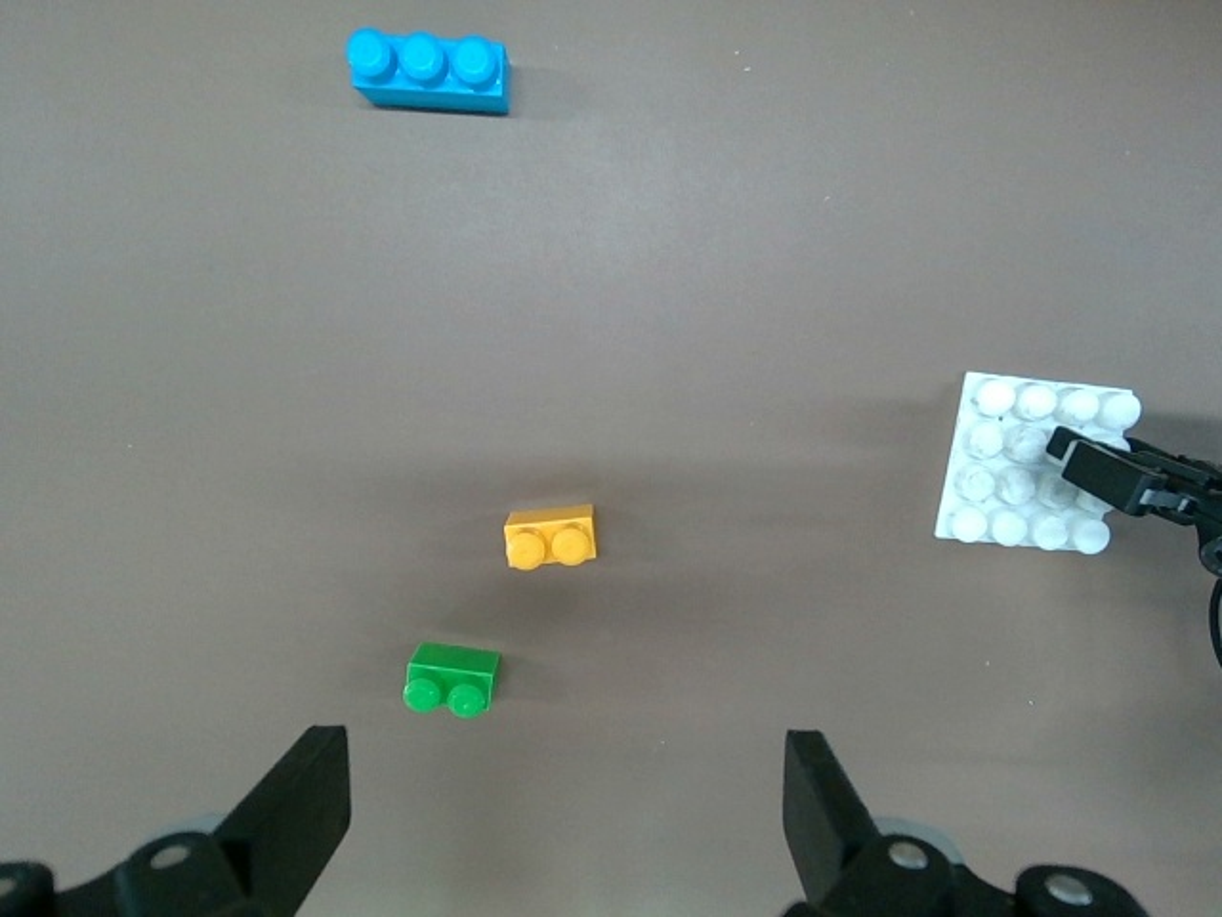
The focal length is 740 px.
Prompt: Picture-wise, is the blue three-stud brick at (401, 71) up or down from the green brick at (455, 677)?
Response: Up.

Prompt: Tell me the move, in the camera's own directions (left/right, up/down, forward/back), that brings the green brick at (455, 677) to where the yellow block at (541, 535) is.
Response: Right 6 cm, then up 10 cm, then back 2 cm.

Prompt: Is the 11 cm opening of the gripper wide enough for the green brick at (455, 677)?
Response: Yes.

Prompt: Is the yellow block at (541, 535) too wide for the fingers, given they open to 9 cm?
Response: No.

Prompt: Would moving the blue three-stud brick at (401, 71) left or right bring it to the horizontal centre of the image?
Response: Right.

